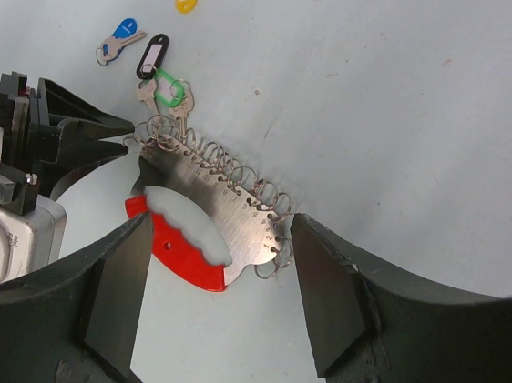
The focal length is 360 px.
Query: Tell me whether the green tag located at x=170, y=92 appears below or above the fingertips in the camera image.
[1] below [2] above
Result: [2]
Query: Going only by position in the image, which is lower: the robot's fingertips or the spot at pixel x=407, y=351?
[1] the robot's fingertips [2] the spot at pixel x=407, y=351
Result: [2]
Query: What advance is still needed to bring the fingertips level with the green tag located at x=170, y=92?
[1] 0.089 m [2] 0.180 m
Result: [2]
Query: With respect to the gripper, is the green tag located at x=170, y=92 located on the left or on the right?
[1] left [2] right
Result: [1]
